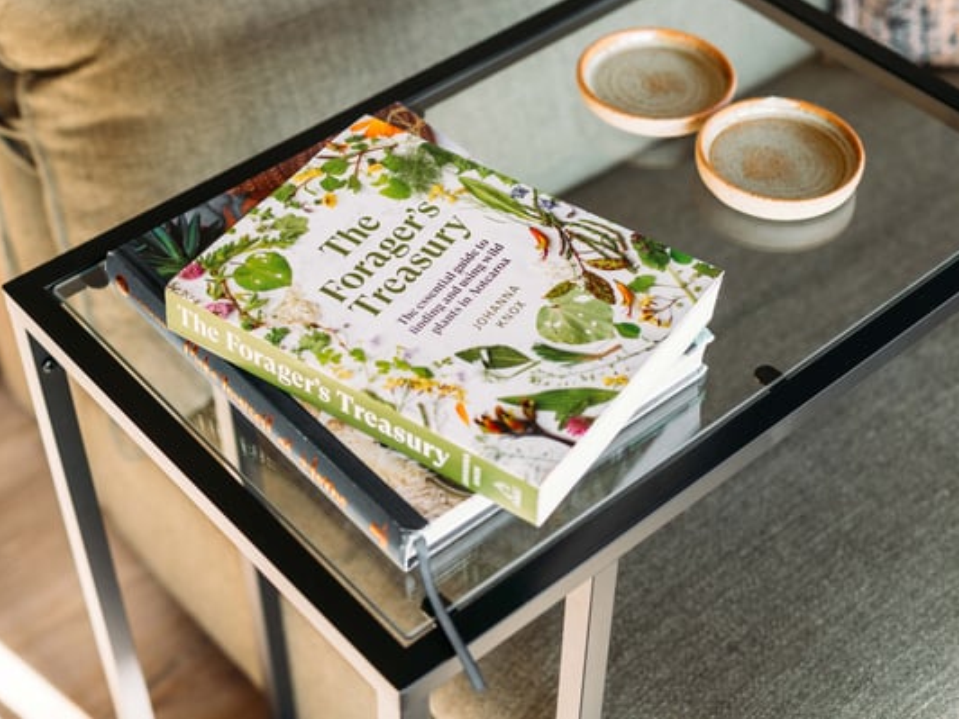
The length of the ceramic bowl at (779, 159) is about 95 mm.
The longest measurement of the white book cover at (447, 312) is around 226 mm.
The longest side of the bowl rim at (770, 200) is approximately 94 mm.
